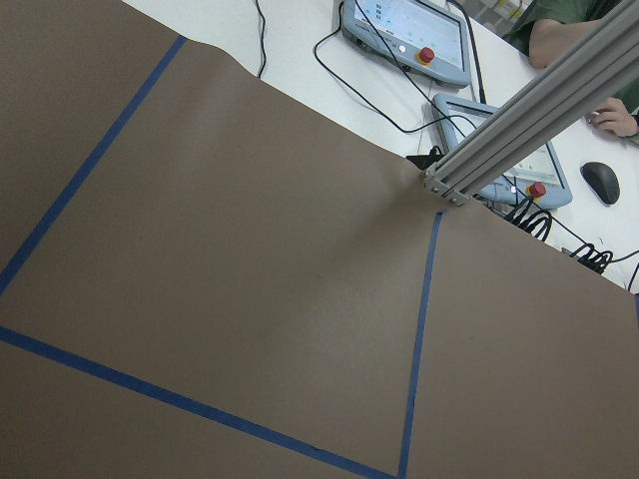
Need to know how long the mouse located at (597, 174) is before moving on. In mm, please. Answer in a sentence. Along its longest axis, the mouse located at (597, 174) measures 102 mm.
Need depth of the mouse located at (597, 174) from the camera. In mm, please. Answer in a sentence. The camera sees the mouse located at (597, 174) at a depth of 1038 mm.
To grasp the mouse located at (597, 174), what opening width is needed in mm? Answer in a sentence. Measured across, the mouse located at (597, 174) comes to 61 mm.
